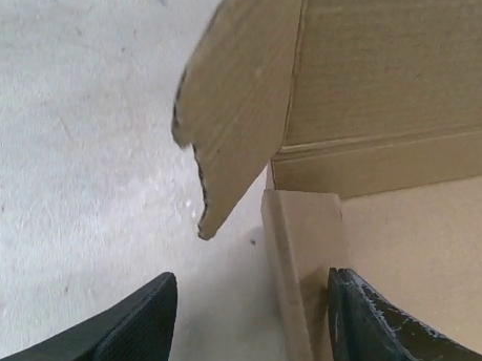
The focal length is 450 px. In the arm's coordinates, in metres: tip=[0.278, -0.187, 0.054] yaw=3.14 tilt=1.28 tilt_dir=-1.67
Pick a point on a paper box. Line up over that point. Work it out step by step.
Paper box: at (437, 81)
Spot straight below the gripper: (257, 277)
Offset right in the image ≈ 0.040 m
Offset up in the image ≈ 0.050 m
Image right, in the arm's axes = (cos(yaw), sin(yaw)) = (cos(3.14), sin(3.14)) = (-1.000, 0.002)
Image up, in the arm's axes = (-sin(yaw), cos(yaw)) = (-0.002, -1.000)
Move = offset right × image right + offset up × image up = 0.040 × (-1.000, 0.002) + 0.050 × (-0.002, -1.000) = (-0.040, -0.050) m
Goal = tip + move = (0.278, -0.187) + (-0.040, -0.050) = (0.238, -0.237) m
Length of the move = √((-0.040)² + (-0.050)²) = 0.064 m
Already lined up (within 0.02 m)? 0.064 ≥ 0.02, so no
